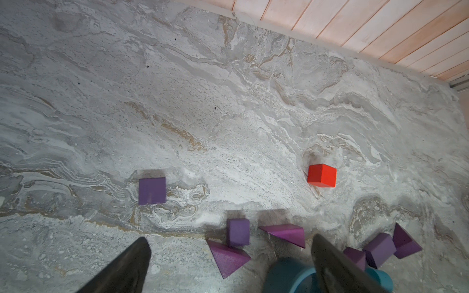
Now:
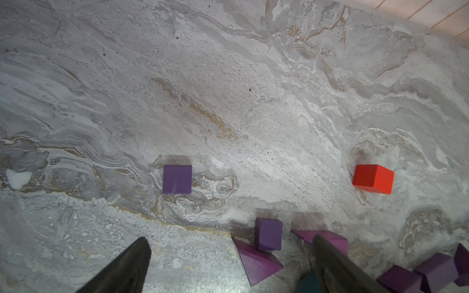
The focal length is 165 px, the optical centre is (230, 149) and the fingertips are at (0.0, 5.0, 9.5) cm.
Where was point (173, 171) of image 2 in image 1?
[147, 184]
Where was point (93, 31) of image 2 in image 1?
[67, 63]
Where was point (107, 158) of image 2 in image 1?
[84, 177]
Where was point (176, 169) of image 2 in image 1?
[150, 181]
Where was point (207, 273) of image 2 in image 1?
[184, 275]
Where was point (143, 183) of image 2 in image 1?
[120, 197]
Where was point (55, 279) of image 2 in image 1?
out of view
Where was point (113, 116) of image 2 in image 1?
[89, 138]
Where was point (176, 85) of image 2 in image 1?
[149, 107]
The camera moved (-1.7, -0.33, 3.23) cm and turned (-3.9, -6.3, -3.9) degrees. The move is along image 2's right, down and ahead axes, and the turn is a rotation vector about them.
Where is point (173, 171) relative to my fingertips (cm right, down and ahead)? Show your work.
Same point in image 1: (147, 184)
Lens distortion: small
Corrected for the turn = (147, 184) rotated by (3.9, 6.3, 3.9) degrees = (168, 166)
Parallax in x = 168 - 173 = -5 px, too small to triangulate
Estimated depth ≈ 17.7 cm
Right of the camera ≈ -6.2 cm
Down from the camera ≈ 2.2 cm
Offset = (right, down, depth) - fingertips = (-6.2, 2.2, 17.7) - (0.0, 5.0, 9.5) = (-6.2, -2.8, 8.2) cm
Between the fingers? no
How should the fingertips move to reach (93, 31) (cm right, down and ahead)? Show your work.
Same point in image 1: (67, 63)
Lens distortion: small, but non-square pixels can throw off triangulation
Estimated depth ≈ 18.8 cm
Right of the camera ≈ -15.7 cm
Down from the camera ≈ -12.7 cm
Offset = (right, down, depth) - fingertips = (-15.7, -12.7, 18.8) - (0.0, 5.0, 9.5) = (-15.7, -17.7, 9.3) cm
Between the fingers? no
